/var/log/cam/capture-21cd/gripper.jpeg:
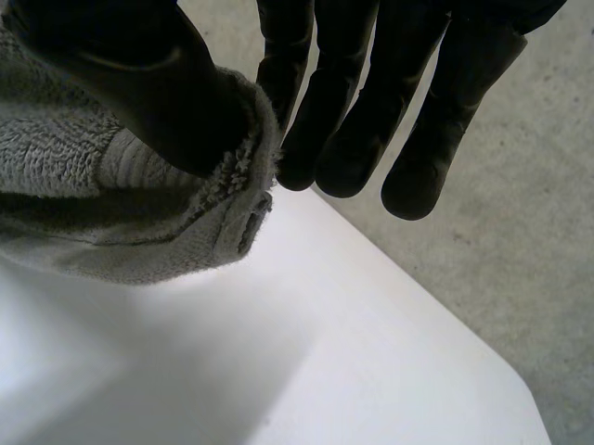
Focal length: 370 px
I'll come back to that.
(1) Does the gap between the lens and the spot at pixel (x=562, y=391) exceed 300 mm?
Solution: yes
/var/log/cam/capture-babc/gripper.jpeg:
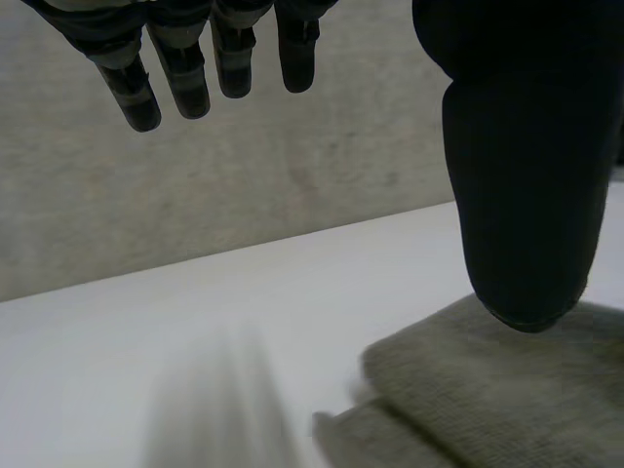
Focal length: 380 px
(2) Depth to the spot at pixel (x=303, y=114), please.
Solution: 669 mm
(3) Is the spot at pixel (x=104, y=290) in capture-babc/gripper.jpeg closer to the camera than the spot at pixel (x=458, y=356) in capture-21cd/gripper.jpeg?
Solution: no
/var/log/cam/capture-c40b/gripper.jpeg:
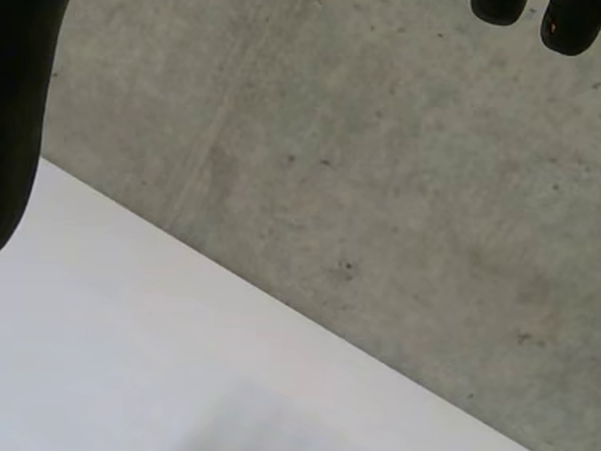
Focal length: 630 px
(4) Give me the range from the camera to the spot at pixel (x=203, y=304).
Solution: 659 mm
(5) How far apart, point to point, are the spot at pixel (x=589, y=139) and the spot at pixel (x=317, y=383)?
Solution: 361 mm
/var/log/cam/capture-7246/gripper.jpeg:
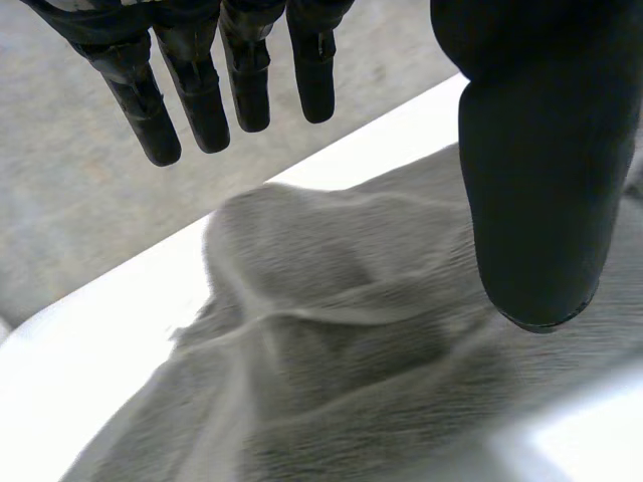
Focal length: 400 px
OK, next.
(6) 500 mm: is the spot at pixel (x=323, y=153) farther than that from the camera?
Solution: yes
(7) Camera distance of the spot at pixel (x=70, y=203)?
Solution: 634 mm
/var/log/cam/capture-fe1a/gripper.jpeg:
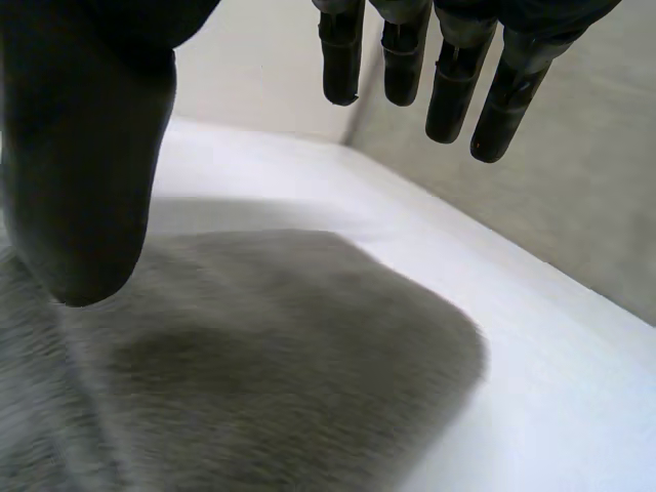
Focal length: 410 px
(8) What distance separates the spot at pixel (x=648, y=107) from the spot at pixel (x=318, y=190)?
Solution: 462 mm
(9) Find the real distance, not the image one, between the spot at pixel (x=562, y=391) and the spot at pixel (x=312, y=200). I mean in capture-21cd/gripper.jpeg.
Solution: 516 mm
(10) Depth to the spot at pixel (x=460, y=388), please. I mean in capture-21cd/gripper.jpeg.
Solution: 423 mm
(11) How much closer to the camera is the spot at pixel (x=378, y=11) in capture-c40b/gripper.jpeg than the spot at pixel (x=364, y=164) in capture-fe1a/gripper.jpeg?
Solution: 209 mm
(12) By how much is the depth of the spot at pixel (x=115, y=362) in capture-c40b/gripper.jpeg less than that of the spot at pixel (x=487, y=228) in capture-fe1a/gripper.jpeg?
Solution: 178 mm
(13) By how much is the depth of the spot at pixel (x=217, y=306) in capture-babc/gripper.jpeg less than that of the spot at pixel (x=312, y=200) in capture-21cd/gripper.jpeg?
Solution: 151 mm
